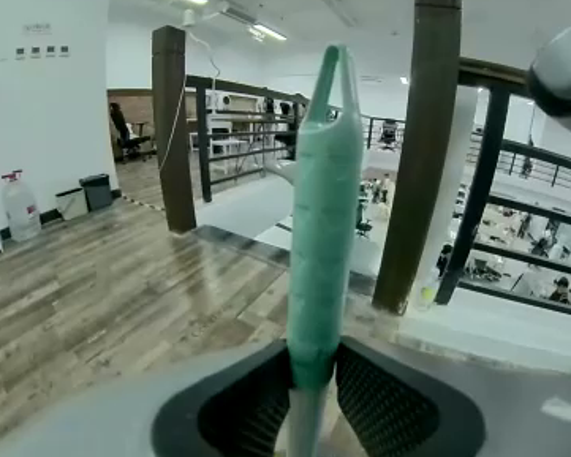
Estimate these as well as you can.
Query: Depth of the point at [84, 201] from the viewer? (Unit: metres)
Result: 1.885 metres.
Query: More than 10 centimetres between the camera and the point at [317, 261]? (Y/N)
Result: N.
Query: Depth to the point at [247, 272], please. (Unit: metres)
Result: 1.223 metres.
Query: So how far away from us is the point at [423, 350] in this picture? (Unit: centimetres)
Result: 77.3 centimetres.
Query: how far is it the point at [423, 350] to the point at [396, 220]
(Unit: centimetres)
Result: 51.6 centimetres.
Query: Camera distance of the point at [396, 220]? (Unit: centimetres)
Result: 79.0 centimetres.
